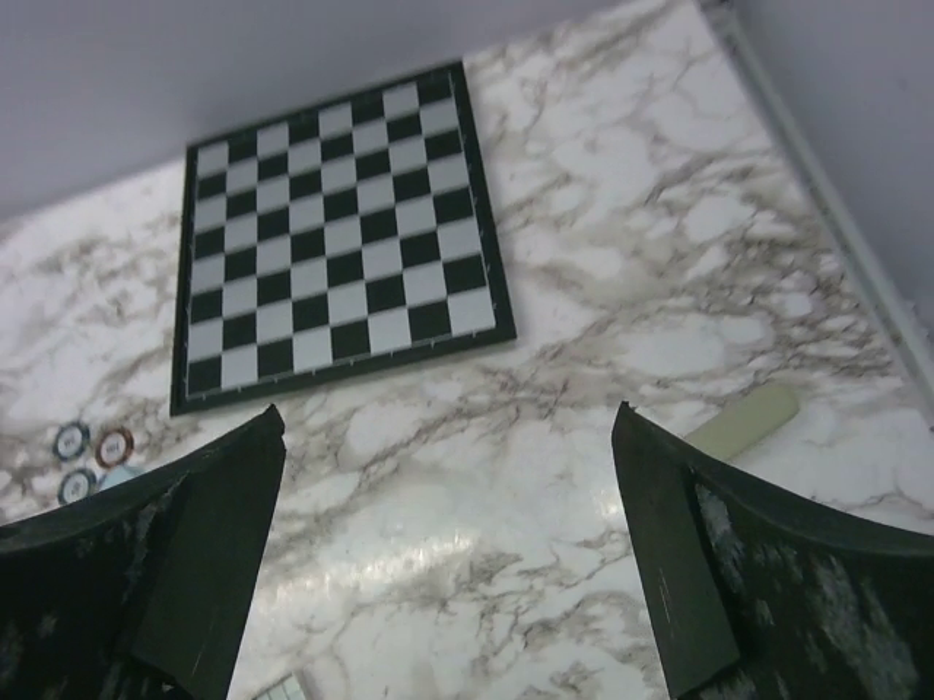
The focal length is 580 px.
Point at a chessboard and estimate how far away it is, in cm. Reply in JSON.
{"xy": [336, 235], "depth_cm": 53.4}
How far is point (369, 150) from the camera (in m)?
0.562
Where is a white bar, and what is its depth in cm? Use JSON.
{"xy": [745, 419], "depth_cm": 37.5}
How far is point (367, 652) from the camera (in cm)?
41.9
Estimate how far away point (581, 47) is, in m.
0.576
